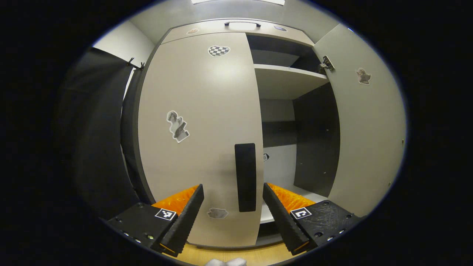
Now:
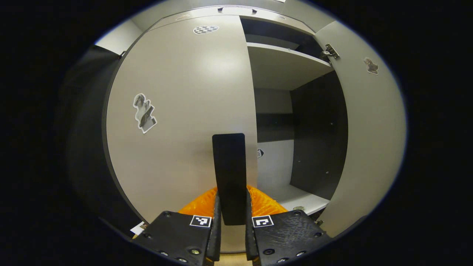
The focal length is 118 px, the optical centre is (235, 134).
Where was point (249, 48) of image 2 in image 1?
[255, 69]
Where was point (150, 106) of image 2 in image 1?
[183, 122]
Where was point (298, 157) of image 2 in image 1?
[300, 160]
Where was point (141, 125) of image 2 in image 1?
[175, 136]
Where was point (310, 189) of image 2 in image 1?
[311, 188]
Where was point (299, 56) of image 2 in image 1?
[298, 73]
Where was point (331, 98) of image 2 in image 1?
[327, 107]
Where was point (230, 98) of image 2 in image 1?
[243, 116]
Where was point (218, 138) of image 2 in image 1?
[238, 147]
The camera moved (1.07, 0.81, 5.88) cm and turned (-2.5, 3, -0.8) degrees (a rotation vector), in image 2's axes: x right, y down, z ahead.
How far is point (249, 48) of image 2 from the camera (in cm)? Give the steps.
Match in image 1: (255, 69)
Lens distortion: too large to triangulate
Depth by eye ≈ 16.8 cm
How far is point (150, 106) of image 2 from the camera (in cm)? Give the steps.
Match in image 1: (183, 122)
Lens distortion: too large to triangulate
Depth by eye ≈ 12.8 cm
